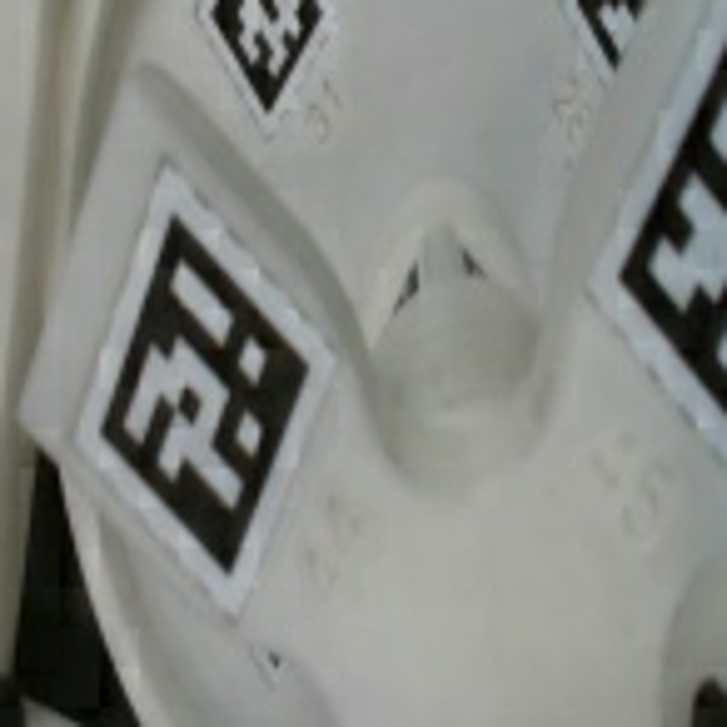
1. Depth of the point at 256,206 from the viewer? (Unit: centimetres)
approx. 9.5cm
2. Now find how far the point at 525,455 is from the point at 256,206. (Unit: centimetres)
approx. 3.7cm
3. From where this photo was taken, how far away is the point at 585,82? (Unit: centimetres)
approx. 19.4cm
